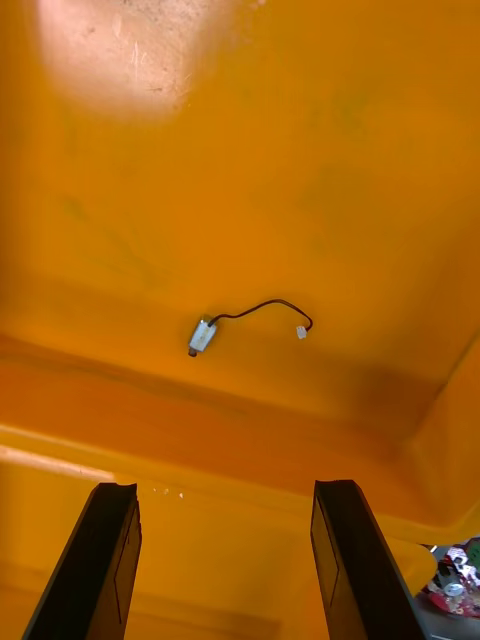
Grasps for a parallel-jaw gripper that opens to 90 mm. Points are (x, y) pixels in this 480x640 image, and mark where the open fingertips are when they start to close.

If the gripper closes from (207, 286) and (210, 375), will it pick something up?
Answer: No

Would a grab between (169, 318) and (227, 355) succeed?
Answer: Yes

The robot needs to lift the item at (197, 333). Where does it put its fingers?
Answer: [[180, 317], [226, 343]]

